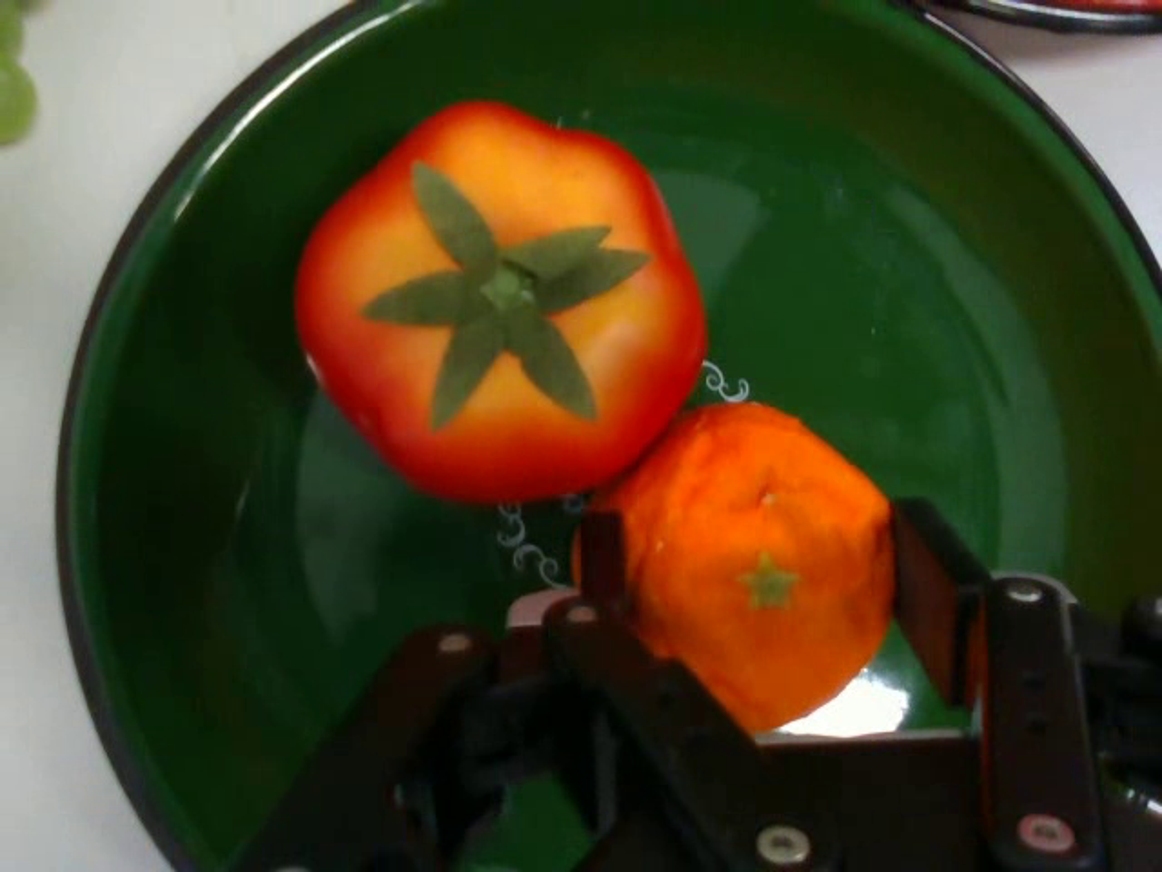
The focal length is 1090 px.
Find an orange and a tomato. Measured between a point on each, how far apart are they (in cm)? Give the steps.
Orange: at (759, 571), depth ≈ 18.4 cm
Tomato: at (502, 317), depth ≈ 18.5 cm
Offset across the image ≈ 6.1 cm
Depth offset = 18.5 − 18.4 = 0.1 cm
Straight-line distance = √(offset across the image² + depth offset²) = √(6.1² + 0.1²) = 6.1 cm
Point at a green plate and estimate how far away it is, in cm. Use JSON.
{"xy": [930, 280], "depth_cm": 24.0}
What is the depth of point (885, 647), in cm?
23.4
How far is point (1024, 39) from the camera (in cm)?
25.2
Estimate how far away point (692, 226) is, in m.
0.239
